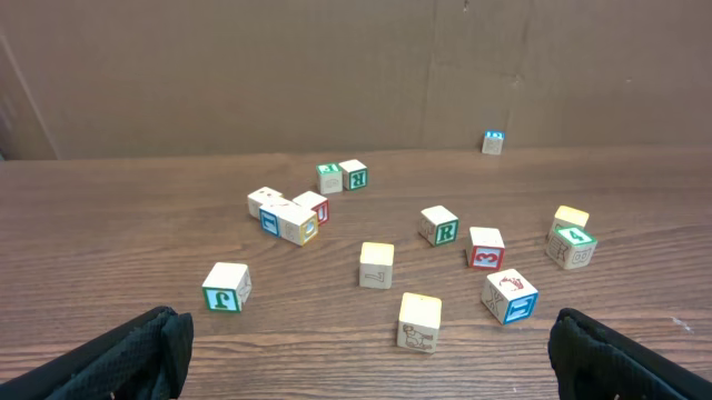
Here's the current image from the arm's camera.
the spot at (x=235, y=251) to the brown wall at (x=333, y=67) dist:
0.334 m
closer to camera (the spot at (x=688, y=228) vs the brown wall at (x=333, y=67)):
The spot at (x=688, y=228)
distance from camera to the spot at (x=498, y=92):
0.592 m
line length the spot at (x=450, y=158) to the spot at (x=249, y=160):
0.330 m
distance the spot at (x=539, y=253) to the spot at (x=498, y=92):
0.317 m
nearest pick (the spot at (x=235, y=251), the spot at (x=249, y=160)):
The spot at (x=235, y=251)
